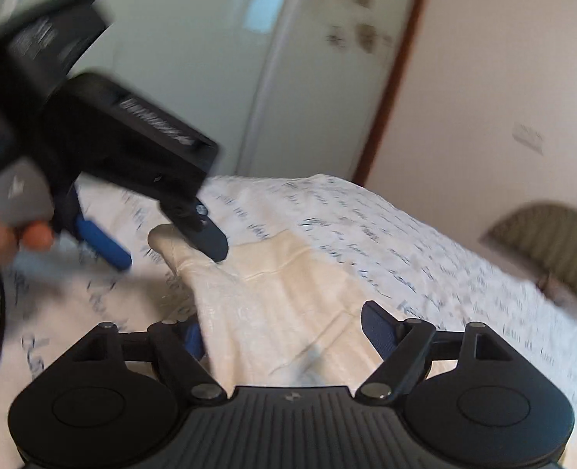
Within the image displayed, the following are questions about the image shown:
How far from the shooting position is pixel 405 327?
9.5 cm

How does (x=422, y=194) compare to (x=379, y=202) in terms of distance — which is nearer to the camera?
(x=379, y=202)

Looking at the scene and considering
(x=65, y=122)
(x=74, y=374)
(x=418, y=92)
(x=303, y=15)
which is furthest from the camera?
(x=418, y=92)

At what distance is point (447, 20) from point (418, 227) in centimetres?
141.5

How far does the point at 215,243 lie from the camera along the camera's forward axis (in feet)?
0.508

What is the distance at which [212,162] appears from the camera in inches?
4.47

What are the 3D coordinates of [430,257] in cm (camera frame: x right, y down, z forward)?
(24.6, 3.9, 45.6)

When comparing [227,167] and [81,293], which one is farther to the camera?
[227,167]

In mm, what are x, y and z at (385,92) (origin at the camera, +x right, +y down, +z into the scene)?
(531, -788, 1392)

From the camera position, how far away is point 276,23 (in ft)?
2.395

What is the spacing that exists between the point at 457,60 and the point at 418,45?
24.9 centimetres

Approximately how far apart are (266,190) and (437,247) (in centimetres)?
35.4

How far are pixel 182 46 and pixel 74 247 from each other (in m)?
0.620

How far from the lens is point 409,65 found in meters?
1.316

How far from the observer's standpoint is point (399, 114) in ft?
4.628

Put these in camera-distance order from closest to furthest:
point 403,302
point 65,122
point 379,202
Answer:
point 65,122 → point 403,302 → point 379,202

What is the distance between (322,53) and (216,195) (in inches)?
35.37

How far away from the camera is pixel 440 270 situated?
16.80 inches

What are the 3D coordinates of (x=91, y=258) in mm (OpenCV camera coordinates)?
(-169, 19, 206)

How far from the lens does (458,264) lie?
478mm

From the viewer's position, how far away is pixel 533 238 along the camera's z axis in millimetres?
985

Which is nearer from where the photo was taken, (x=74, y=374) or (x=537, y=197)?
(x=74, y=374)

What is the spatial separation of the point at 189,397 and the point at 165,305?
0.517 ft
